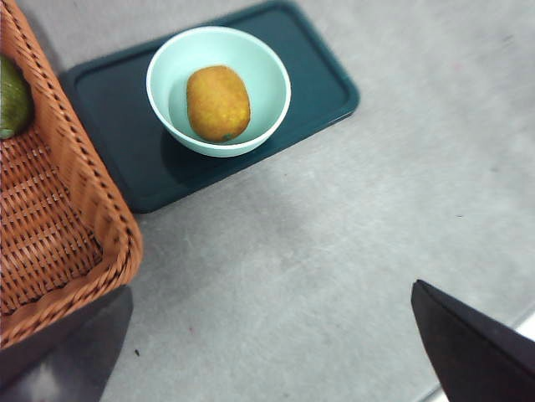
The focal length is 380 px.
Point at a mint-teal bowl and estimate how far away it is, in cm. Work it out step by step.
Position in the image: (267, 59)
Edge pixels: (168, 39), (268, 138)
Apparent size = √((268 - 168)² + (138 - 39)²) = 141 px
True size ≈ 12.5 cm
Distance = focal length × true size / apparent size = 380 × 12.5 / 141 = 33.7 cm
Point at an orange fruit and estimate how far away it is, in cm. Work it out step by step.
Position in the image: (218, 102)
Edge pixels: (187, 107), (248, 99)
Apparent size = √((248 - 187)² + (107 - 99)²) = 62 px
True size ≈ 5.5 cm
Distance = focal length × true size / apparent size = 380 × 5.5 / 62 = 33.7 cm
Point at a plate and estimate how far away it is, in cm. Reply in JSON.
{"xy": [326, 79], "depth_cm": 41.1}
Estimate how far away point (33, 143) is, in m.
0.329
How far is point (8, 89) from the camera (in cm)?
29.2
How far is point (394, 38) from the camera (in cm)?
45.1
